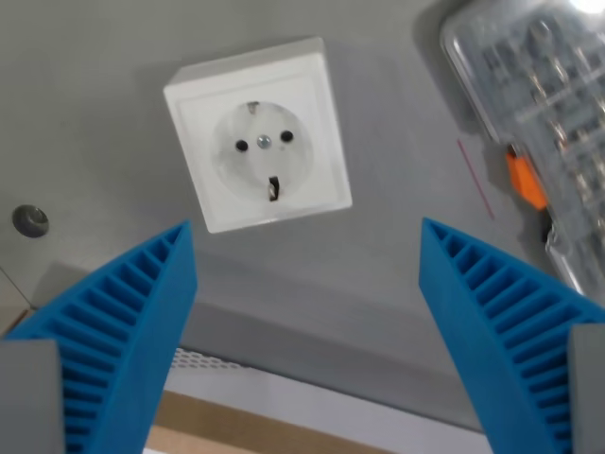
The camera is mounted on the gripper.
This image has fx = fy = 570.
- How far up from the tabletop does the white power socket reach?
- 5.0 centimetres
